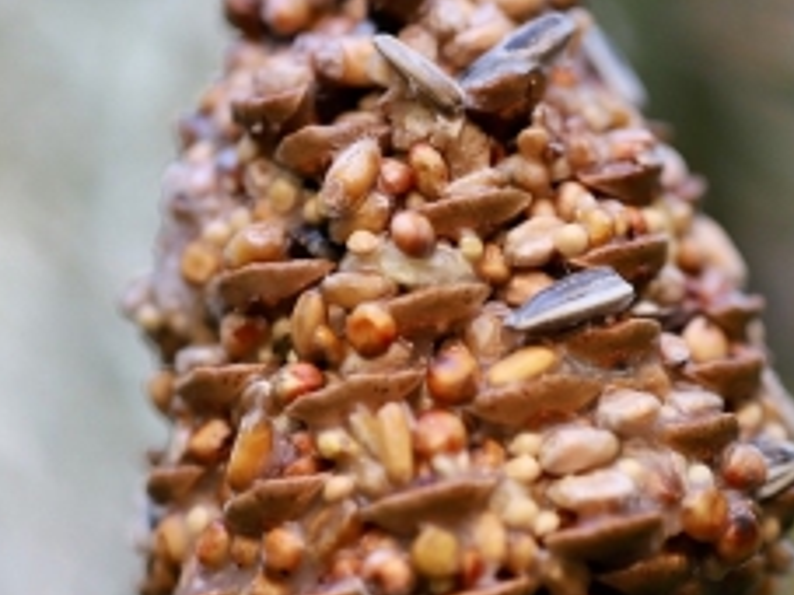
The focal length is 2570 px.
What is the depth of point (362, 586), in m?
0.234
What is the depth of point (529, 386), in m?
0.238
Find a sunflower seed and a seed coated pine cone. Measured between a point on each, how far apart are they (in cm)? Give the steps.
Sunflower seed: at (575, 302), depth: about 24.1 cm
Seed coated pine cone: at (449, 369), depth: about 24.0 cm
Difference in the image plane: about 1.3 cm
Depth difference = 24.1 - 24.0 = 0.1 cm
Straight-line distance = sqrt(difference in the image plane^2 + depth difference^2) = sqrt(1.3^2 + 0.1^2) = 1.3 cm
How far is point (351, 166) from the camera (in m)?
0.247
